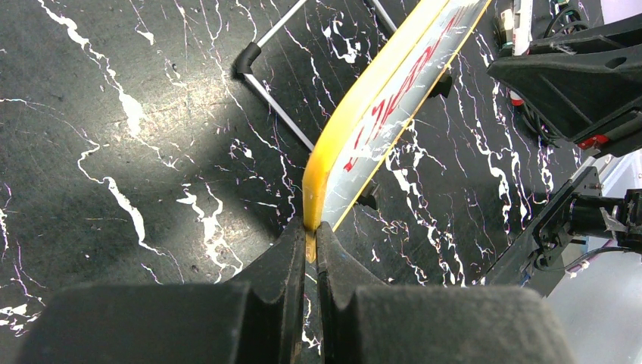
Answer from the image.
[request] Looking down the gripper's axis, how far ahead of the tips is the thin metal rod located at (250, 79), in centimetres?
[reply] Approx. 14.5 centimetres.
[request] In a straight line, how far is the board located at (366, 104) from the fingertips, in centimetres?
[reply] Approximately 8.1 centimetres.
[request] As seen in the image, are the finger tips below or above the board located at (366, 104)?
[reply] The finger tips appear below the board located at (366, 104) in the image.
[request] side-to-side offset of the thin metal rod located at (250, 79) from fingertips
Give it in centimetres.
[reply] Around 4.8 centimetres left.
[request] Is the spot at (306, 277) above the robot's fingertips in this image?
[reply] No.
